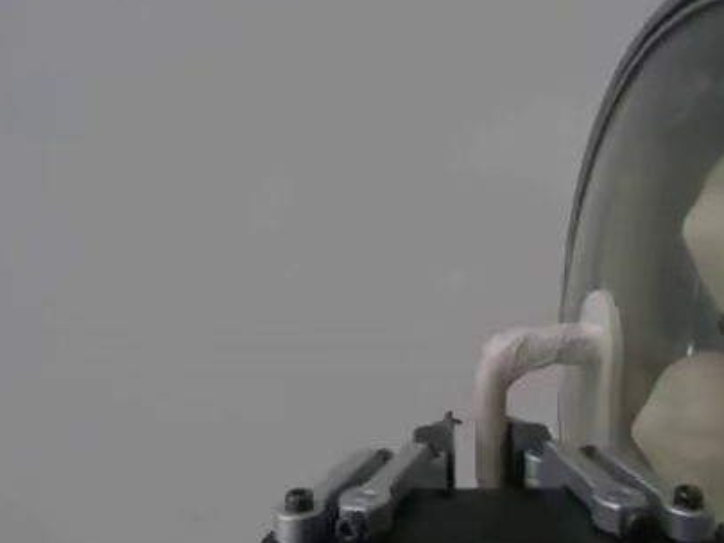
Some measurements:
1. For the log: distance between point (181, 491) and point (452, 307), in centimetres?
28.5 centimetres
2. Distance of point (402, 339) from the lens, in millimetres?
517 millimetres
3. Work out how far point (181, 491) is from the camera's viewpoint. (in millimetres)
530 millimetres
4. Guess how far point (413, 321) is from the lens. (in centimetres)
51.6 centimetres
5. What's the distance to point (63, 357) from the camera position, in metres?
0.541 metres
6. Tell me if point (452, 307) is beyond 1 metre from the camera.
no
